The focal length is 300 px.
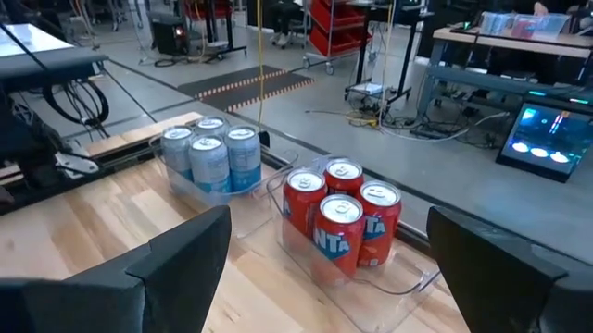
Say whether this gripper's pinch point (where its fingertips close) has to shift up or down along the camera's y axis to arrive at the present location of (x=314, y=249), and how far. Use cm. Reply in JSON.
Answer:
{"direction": "down", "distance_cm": 9.3}

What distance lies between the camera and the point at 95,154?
70.3cm

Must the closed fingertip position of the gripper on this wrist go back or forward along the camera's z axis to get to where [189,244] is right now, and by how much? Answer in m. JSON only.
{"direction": "back", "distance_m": 0.034}

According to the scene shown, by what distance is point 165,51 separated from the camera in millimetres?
5018

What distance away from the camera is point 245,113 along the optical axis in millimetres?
3111

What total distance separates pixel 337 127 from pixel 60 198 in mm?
2535

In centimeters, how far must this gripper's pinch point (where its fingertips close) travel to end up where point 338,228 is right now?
26.9

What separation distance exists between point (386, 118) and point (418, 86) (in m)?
0.979

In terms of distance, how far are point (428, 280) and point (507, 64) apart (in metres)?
2.734

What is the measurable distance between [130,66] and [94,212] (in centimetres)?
473.0

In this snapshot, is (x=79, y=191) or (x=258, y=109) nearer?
(x=79, y=191)

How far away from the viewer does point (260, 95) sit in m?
3.500

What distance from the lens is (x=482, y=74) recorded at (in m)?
2.536

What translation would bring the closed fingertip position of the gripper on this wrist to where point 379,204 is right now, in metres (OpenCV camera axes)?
(0.094, 0.031, 0.289)

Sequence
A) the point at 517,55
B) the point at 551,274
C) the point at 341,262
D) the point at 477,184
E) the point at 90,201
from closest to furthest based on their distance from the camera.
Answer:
the point at 551,274
the point at 341,262
the point at 90,201
the point at 477,184
the point at 517,55

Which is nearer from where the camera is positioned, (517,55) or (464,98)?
(517,55)

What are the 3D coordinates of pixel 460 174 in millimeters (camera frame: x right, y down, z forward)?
(1199, 53, 2259)

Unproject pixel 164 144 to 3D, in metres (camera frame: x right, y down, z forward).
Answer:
(-0.242, -0.040, 0.540)

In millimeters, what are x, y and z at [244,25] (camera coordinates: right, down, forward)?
(-1141, -2911, 6184)

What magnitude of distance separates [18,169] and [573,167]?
292.6 centimetres

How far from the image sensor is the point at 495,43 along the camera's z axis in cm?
230.7

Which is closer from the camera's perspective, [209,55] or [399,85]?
[399,85]

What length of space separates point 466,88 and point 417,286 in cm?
313.2

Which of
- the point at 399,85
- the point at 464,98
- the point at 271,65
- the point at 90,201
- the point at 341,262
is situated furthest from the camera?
the point at 271,65

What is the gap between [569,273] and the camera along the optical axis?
2.42 inches

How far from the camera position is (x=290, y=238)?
462 mm

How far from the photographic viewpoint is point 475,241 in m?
0.081
